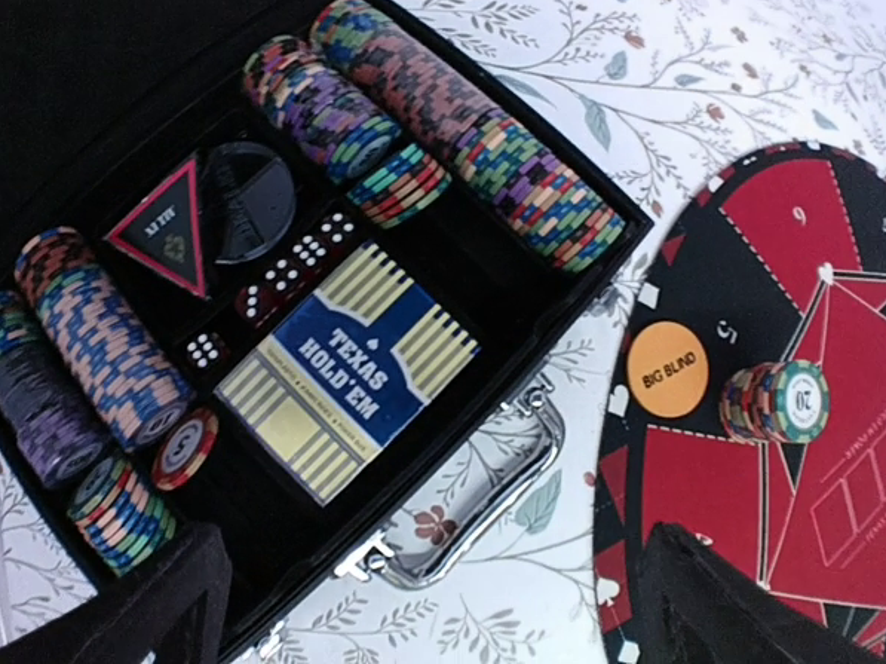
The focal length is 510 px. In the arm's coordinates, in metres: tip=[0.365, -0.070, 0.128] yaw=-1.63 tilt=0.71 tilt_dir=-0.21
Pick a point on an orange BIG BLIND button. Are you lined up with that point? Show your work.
Orange BIG BLIND button: pixel (668, 370)
Where the gripper would land if it went straight down: (405, 499)
Gap right in the image ≈ 0.133 m
Gap up in the image ≈ 0.052 m
Image right, in the arm's axes = (cos(yaw), sin(yaw)) = (cos(-1.63), sin(-1.63)) = (-0.059, -0.998)
Image up, in the arm's axes = (-sin(yaw), cos(yaw)) = (0.998, -0.059)
Move = gap right × image right + gap up × image up = 0.133 × (-0.059, -0.998) + 0.052 × (0.998, -0.059) = (0.044, -0.136) m
Target = tip + move = (0.365, -0.070) + (0.044, -0.136) = (0.409, -0.206) m
Distance to move = √(0.044² + (-0.136)²) = 0.143 m
Lined up (within 0.02 m)? 0.143 ≥ 0.02, so no
